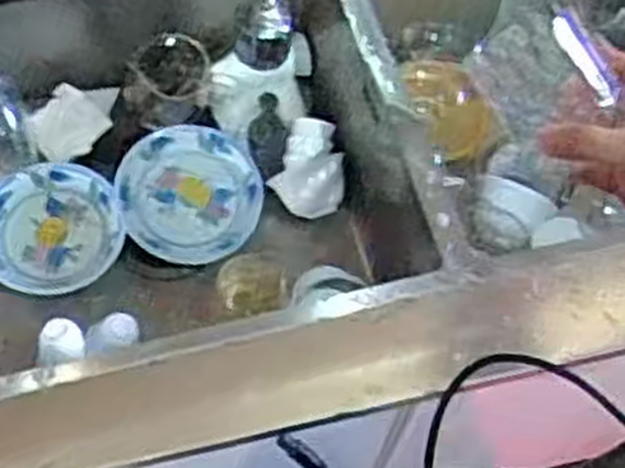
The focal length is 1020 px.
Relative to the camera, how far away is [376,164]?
1079mm

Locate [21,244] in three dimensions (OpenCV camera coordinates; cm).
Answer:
(-30.5, 1.1, 104.7)

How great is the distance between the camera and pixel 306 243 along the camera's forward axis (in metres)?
1.085

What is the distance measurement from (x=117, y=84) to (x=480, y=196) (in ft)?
1.336

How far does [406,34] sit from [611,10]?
8.40 inches

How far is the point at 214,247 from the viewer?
1.061 m

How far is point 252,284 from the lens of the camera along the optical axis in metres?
1.037

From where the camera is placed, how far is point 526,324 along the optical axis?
84.7cm

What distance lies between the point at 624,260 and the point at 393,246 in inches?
11.24

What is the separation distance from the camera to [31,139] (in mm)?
1083

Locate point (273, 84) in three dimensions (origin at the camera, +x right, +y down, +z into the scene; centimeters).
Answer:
(-4.4, -16.5, 111.0)

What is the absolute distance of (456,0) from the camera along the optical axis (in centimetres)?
107.9

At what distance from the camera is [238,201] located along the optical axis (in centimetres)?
108.2

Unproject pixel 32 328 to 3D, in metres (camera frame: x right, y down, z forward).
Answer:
(-0.281, 0.095, 1.008)

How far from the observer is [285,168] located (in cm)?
106.6
